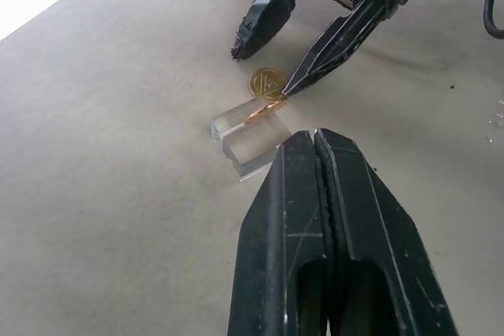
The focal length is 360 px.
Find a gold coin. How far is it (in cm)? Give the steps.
Position in the image: (268, 83)
Opposite edges: (250, 78), (283, 88)
Size in pixels = sqrt((283 - 250)**2 + (88 - 78)**2) = 34 px
Physical size ~ 2.0 cm
Distance = focal length * physical size / size in pixels = 360 * 2.0 / 34 = 21.2 cm
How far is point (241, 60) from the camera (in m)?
0.215
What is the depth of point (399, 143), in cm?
19.0
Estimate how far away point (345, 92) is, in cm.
20.8
